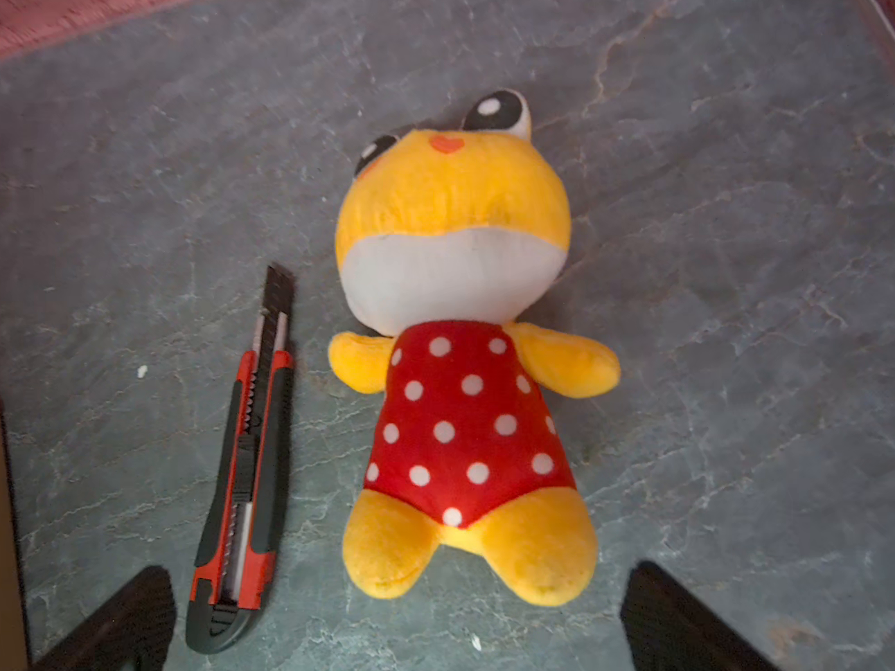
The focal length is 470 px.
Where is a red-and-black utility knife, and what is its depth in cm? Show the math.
Location: (249, 472)
Edges: (221, 455), (289, 470)
Apparent size = √((289 − 221)² + (470 − 455)²) = 70 px
Actual size ≈ 3.8 cm
Depth = focal length × actual size ÷ apparent size = 470 × 3.8 ÷ 70 = 25.5 cm
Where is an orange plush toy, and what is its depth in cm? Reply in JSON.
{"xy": [461, 386], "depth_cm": 18.6}
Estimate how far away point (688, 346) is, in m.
0.234
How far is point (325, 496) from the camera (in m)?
0.247
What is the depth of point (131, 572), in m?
0.254
